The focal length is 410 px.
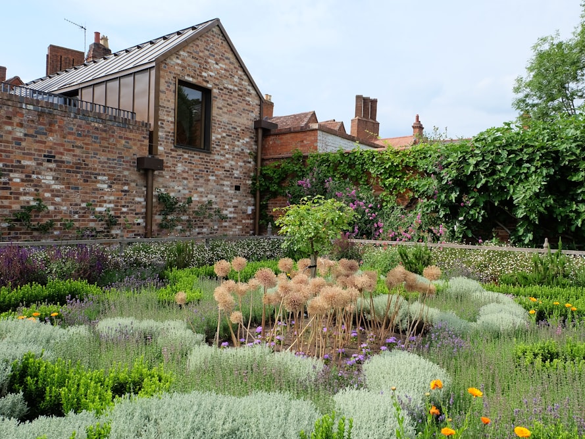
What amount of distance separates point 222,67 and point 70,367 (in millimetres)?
10157

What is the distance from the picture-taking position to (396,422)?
6.61 feet

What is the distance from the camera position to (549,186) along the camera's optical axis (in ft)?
25.4

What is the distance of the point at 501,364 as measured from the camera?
303cm

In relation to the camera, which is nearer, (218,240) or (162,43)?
(218,240)

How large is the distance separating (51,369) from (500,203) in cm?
844

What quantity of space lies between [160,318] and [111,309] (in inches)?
26.8

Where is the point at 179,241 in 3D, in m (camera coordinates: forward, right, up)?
(8.28, -2.28, -0.44)

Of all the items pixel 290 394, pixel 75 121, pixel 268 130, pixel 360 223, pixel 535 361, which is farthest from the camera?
pixel 268 130

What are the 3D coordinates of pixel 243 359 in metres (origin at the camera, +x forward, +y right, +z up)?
(2.96, -0.36, -1.01)

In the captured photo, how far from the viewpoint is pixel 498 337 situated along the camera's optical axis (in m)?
4.01

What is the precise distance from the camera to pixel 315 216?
5.54 meters

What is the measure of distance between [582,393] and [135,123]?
9.47 meters

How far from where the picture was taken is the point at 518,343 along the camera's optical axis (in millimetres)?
3456

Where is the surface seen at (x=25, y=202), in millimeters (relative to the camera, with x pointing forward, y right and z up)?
(7897, -5142, 330)

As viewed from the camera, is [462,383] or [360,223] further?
[360,223]

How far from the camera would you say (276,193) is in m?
12.0

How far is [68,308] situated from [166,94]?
23.2 feet

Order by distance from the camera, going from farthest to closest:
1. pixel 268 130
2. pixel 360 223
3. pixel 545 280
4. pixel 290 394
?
pixel 268 130 → pixel 360 223 → pixel 545 280 → pixel 290 394

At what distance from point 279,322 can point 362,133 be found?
909 inches

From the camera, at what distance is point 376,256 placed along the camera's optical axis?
8.03 meters

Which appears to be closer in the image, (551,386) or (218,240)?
(551,386)

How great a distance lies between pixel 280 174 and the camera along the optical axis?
1182 cm
